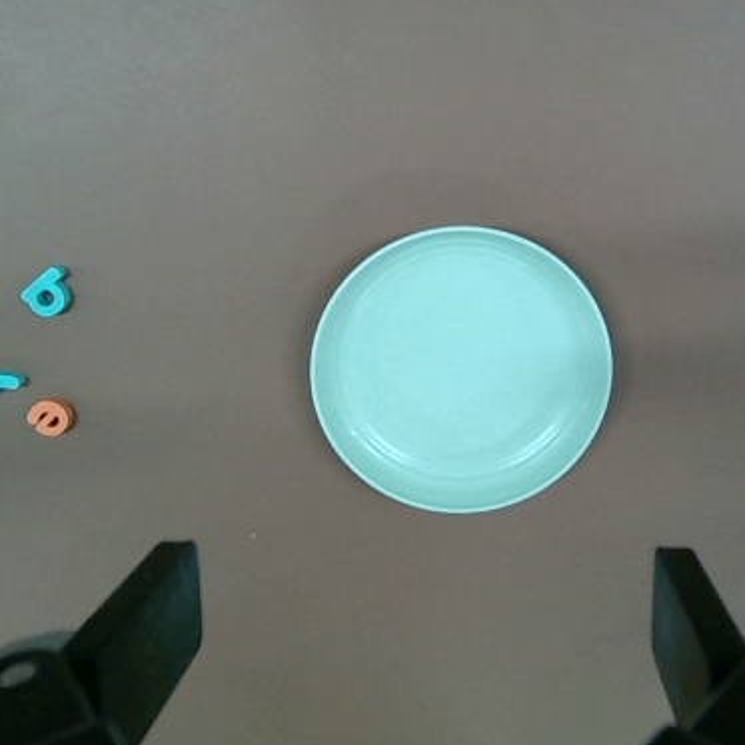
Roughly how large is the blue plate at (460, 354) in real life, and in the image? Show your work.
Real span ~ 19.7 cm
Edge pixels: (312, 370), (610, 370)
Span in the image = 610 - 312 = 298 px
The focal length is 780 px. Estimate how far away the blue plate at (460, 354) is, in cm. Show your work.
Distance = focal length * real span / span in the image = 780 * 19.7 / 298 = 51.6 cm
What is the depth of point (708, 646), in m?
0.114
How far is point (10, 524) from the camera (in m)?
0.544
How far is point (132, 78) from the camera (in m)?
0.482
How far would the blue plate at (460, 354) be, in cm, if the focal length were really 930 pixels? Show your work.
Distance = focal length * real span / span in the image = 930 * 19.7 / 298 = 61.5 cm
